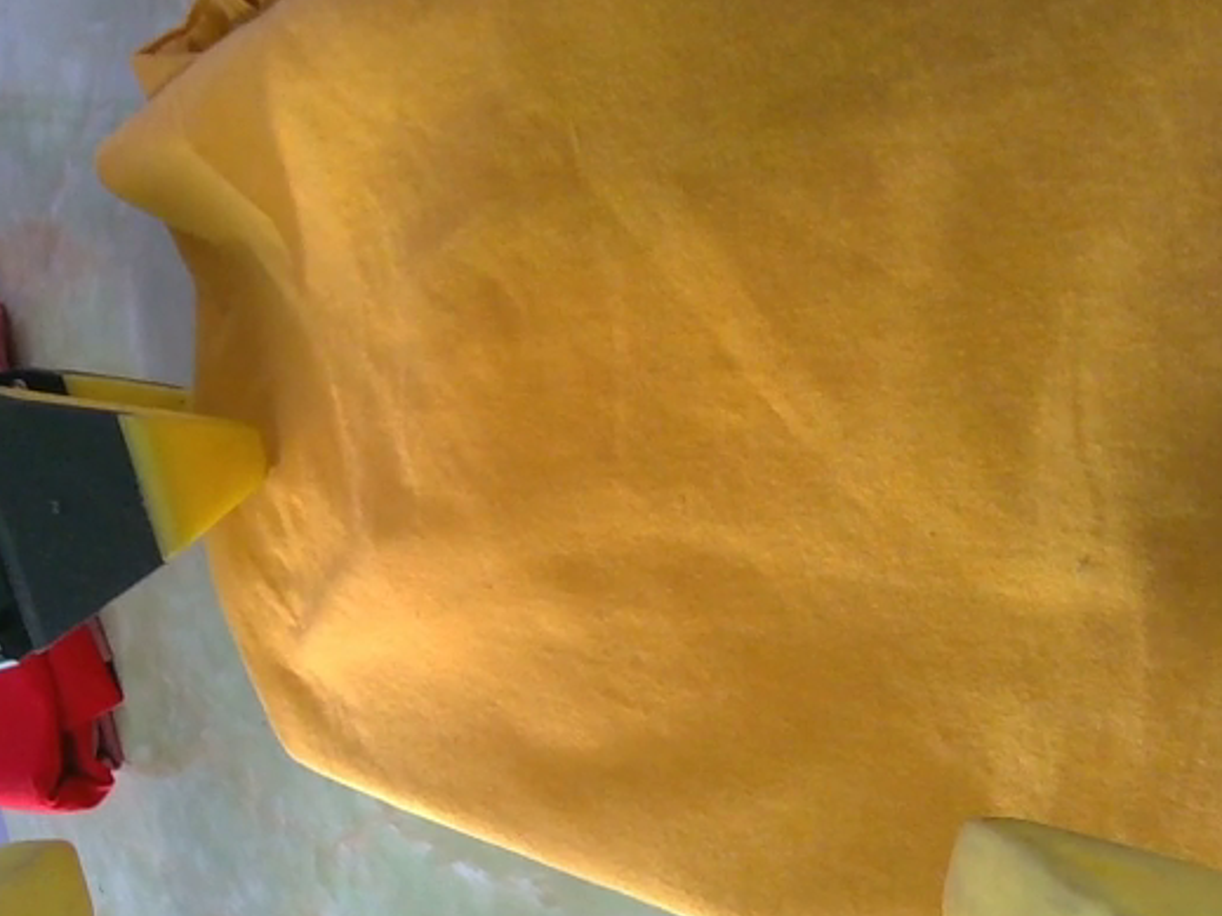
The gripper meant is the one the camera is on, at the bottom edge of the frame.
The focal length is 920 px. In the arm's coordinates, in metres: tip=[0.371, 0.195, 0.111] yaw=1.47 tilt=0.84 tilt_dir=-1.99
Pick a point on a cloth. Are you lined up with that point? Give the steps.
Cloth: pixel (728, 420)
Where the gripper would land if lowered vertically: (898, 654)
Error right in the image ≈ -0.030 m
Error up in the image ≈ 0.038 m
Image right, in the arm's axes = (cos(yaw), sin(yaw)) = (cos(1.47), sin(1.47)) = (0.101, 0.995)
Image up, in the arm's axes = (-sin(yaw), cos(yaw)) = (-0.995, 0.101)
Move = error right × image right + error up × image up = -0.030 × (0.101, 0.995) + 0.038 × (-0.995, 0.101) = (-0.041, -0.026) m
Goal = tip + move = (0.371, 0.195) + (-0.041, -0.026) = (0.330, 0.169) m
Distance to move = √((-0.041)² + (-0.026)²) = 0.049 m
Lined up (within 0.02 m)? 0.049 ≥ 0.02, so no
